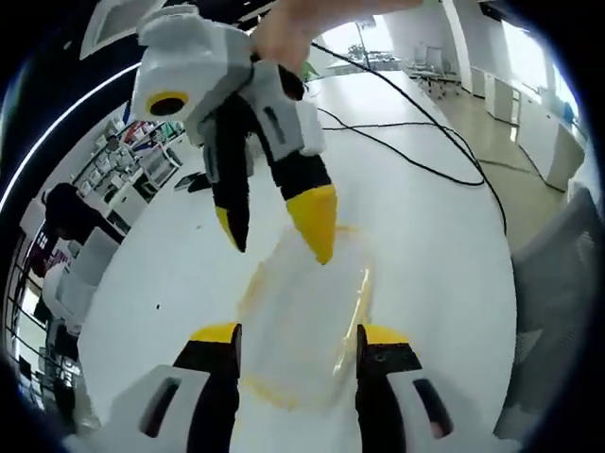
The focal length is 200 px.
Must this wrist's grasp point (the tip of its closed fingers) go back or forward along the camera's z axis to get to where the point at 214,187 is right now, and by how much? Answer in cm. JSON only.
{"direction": "forward", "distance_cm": 3.3}

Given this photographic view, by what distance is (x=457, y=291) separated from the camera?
0.177 meters

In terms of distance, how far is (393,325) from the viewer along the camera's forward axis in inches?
7.33

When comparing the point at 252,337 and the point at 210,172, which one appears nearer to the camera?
the point at 210,172

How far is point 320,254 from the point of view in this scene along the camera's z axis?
0.409ft

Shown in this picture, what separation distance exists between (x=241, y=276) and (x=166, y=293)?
0.624ft

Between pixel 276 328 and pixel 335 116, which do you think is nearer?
pixel 276 328

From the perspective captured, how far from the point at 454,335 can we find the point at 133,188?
2.992 meters

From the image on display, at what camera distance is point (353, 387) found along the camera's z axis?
15.7 centimetres

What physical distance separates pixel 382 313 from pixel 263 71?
0.246 metres

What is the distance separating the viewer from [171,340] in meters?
0.257

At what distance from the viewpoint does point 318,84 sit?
3.753ft

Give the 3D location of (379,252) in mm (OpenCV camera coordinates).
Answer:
(106, 24, 249)

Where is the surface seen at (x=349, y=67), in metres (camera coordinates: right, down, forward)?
(0.744, -2.488, 2.129)

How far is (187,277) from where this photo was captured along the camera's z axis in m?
0.337

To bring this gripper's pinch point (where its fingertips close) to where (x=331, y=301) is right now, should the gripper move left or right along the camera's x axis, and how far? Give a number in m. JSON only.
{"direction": "right", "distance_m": 0.041}

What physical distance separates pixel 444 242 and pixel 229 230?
26.5 cm

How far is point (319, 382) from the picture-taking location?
0.563ft

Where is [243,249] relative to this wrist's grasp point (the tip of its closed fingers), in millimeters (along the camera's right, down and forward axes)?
(-50, -36, 59)

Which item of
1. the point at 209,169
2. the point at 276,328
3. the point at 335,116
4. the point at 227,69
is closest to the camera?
the point at 227,69

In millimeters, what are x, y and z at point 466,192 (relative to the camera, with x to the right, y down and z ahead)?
(288, -71, 249)

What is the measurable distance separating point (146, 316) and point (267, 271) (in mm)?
311

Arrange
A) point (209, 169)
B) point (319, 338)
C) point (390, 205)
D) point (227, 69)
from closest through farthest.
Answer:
point (227, 69) → point (209, 169) → point (319, 338) → point (390, 205)

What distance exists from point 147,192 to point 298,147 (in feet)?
9.588

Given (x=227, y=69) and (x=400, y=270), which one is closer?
(x=227, y=69)

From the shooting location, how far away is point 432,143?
35.2 cm

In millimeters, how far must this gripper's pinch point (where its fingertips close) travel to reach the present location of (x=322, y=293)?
122
